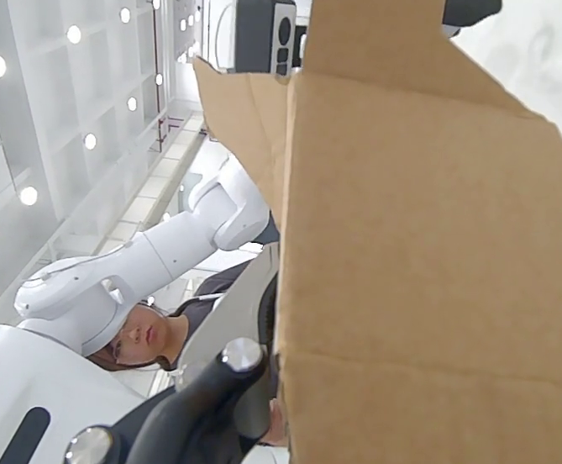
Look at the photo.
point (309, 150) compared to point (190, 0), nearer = point (309, 150)
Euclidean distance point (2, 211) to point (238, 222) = 17.8 ft
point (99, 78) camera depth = 20.0 ft
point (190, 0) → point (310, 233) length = 26.0 ft
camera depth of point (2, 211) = 16.0 ft
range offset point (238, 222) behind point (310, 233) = 1.5 ft
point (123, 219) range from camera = 21.8 ft
